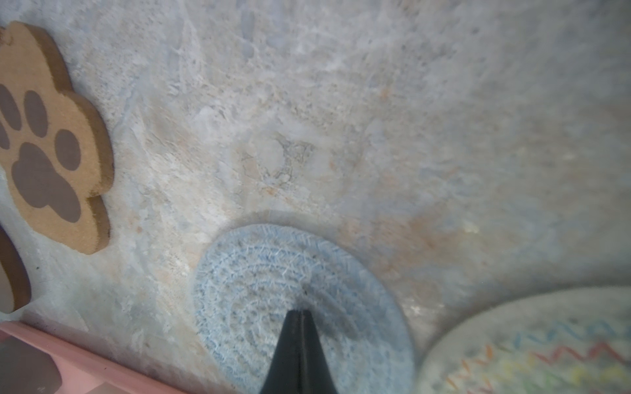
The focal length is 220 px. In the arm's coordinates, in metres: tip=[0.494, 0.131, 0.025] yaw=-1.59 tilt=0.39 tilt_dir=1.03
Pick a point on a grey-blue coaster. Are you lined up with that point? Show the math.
Grey-blue coaster: pixel (268, 270)
Going straight down, the gripper lands at: (302, 308)
Error right in the picture ≈ -0.014 m
Error up in the picture ≈ 0.019 m
Picture right, in the arm's axes = (cos(yaw), sin(yaw)) = (cos(-1.59), sin(-1.59)) = (-0.019, -1.000)
Picture up, in the arm's axes = (-sin(yaw), cos(yaw)) = (1.000, -0.019)
Move = error right · picture right + error up · picture up = -0.014 · (-0.019, -1.000) + 0.019 · (1.000, -0.019) = (0.019, 0.014) m
Goal = tip + move = (0.494, 0.131) + (0.019, 0.014) = (0.513, 0.145) m
Distance to move = √(0.019² + 0.014²) = 0.024 m
Lined up (within 0.02 m)? 0.024 ≥ 0.02, so no
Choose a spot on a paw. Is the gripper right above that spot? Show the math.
Paw: pixel (56, 149)
Going straight down, the gripper lands at: (302, 308)
Error right in the picture ≈ -0.143 m
Error up in the picture ≈ 0.064 m
Picture right, in the arm's axes = (cos(yaw), sin(yaw)) = (cos(-1.59), sin(-1.59)) = (-0.019, -1.000)
Picture up, in the arm's axes = (-sin(yaw), cos(yaw)) = (1.000, -0.019)
Move = error right · picture right + error up · picture up = -0.143 · (-0.019, -1.000) + 0.064 · (1.000, -0.019) = (0.067, 0.142) m
Goal = tip + move = (0.494, 0.131) + (0.067, 0.142) = (0.561, 0.273) m
Distance to move = √(0.067² + 0.142²) = 0.157 m
Lined up (within 0.02 m)? 0.157 ≥ 0.02, so no
